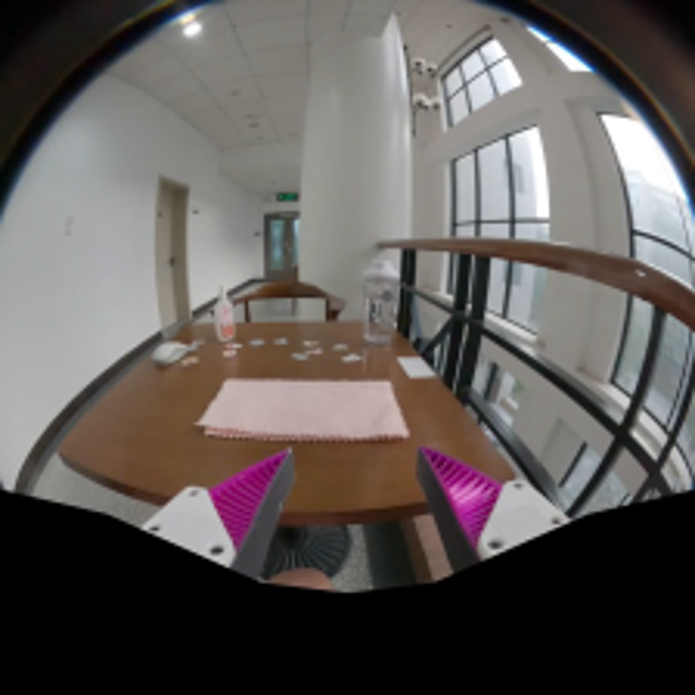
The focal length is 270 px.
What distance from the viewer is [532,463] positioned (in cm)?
42.5

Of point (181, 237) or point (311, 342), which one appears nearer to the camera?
point (311, 342)

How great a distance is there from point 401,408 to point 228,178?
631.8 centimetres

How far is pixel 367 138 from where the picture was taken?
1.540 m

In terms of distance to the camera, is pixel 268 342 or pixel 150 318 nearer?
pixel 268 342

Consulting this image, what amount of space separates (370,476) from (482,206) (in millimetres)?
6145

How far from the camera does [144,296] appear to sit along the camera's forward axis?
2.453m

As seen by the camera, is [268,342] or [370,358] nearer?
[370,358]

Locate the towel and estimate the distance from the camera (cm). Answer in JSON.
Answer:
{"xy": [302, 408], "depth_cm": 42.5}

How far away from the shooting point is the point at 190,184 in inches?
126.87

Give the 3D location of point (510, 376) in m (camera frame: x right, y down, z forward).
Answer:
(2.416, 0.450, 3.510)

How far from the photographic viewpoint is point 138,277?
227.9 cm

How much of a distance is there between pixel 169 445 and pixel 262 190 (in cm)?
769.6

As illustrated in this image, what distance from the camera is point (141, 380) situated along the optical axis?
1.543 feet

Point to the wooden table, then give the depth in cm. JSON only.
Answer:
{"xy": [141, 435], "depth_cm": 31.0}

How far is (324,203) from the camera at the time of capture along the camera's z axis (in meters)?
1.732

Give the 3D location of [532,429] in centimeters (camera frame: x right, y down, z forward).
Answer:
(248.7, 112.1, 291.2)

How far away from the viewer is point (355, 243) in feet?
5.794

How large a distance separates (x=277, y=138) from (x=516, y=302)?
17.816 ft
